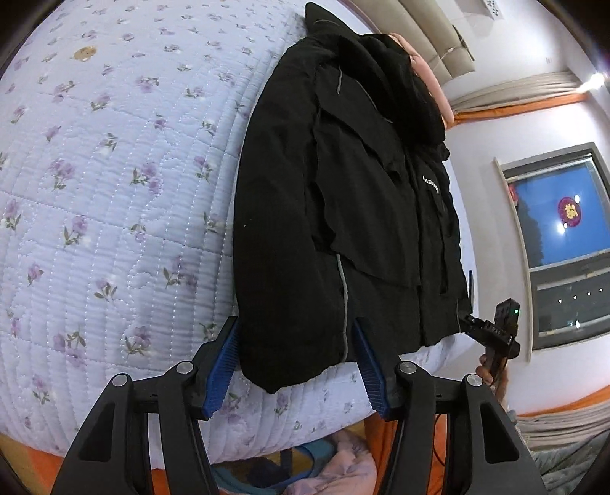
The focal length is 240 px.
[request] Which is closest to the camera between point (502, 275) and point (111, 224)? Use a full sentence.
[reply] Of point (502, 275) and point (111, 224), the one in front from the camera's view is point (111, 224).
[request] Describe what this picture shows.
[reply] A black jacket lies on a bed with a pale floral cover, with gripper jaws at the bottom, another gripper held in a hand at the right, and a window on the wall.
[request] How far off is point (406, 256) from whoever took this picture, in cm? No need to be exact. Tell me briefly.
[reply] Point (406, 256) has a depth from the camera of 24cm.
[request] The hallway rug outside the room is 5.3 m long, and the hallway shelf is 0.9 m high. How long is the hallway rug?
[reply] The hallway rug is 5.3 m long.
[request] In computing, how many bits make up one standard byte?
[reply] One standard byte is made up of eight bits.
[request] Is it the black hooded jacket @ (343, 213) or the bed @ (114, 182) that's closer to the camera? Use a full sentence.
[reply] Of the black hooded jacket @ (343, 213) and the bed @ (114, 182), nearest the camera position is the bed.
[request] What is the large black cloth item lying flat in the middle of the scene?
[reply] It is a black jacket.
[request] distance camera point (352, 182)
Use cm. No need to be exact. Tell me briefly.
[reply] Measured from the camera, point (352, 182) is 19cm away.
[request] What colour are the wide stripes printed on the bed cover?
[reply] The bed cover isn't striped; it is printed with small purple flowers.
